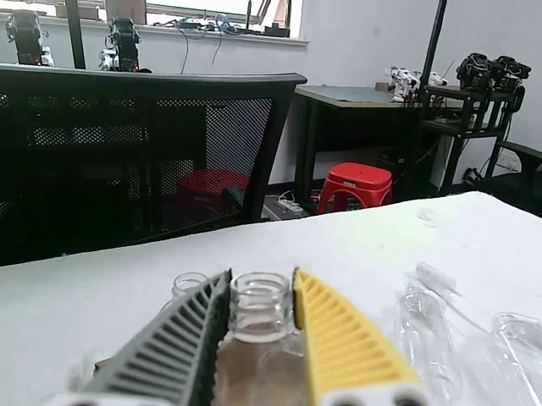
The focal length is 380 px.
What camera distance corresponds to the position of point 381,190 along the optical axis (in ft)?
5.55

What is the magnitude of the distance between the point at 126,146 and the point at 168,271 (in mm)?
188

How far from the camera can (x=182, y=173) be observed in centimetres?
52.7

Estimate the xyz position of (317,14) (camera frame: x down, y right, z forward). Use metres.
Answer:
(-1.063, 0.313, 2.226)

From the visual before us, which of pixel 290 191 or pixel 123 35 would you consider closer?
pixel 123 35

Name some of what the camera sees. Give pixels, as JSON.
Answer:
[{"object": "uncapped bottle", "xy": [261, 309]}]

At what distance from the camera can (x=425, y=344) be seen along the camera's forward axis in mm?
322

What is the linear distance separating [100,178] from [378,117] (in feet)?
6.94

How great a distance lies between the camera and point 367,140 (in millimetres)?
2413

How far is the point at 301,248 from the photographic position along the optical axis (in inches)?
17.02

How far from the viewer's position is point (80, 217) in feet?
1.64

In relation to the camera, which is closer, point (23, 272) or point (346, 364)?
point (346, 364)

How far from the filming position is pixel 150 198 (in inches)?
20.74

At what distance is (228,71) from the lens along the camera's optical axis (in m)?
2.14

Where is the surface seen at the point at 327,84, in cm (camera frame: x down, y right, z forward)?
(-73.9, 41.4, 247.2)

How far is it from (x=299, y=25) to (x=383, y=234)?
2014 millimetres

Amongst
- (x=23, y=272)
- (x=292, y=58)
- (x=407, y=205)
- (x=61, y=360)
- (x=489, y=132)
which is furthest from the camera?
(x=292, y=58)

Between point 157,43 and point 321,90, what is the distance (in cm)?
95.5
